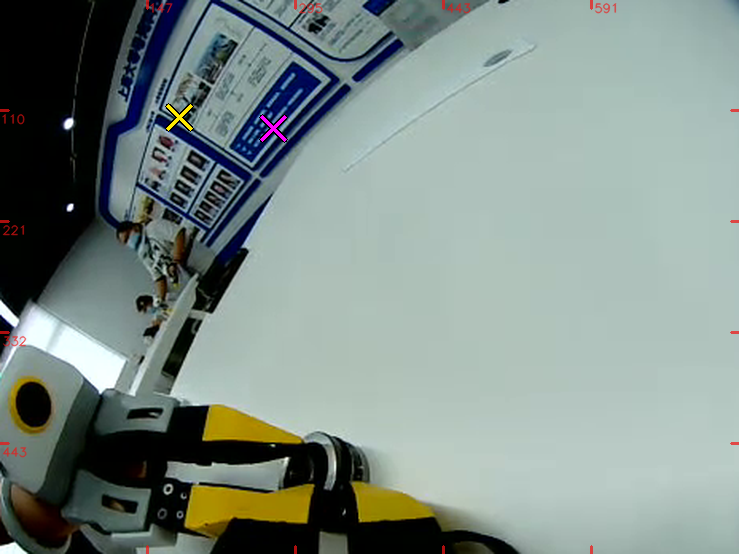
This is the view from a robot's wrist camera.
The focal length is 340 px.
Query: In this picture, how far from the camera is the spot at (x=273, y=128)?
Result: about 2281 mm
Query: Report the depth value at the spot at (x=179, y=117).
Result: about 2227 mm
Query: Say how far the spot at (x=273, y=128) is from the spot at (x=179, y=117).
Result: about 845 mm
